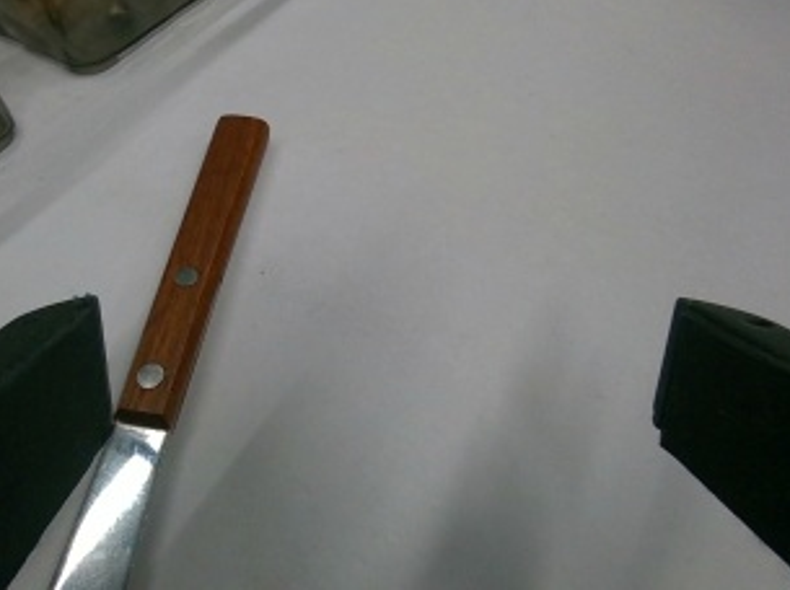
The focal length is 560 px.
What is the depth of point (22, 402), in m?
0.07
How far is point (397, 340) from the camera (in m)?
0.14
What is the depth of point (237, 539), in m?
0.12
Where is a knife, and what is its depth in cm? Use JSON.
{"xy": [99, 549], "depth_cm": 11.2}
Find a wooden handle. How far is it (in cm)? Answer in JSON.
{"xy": [151, 402], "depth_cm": 12.3}
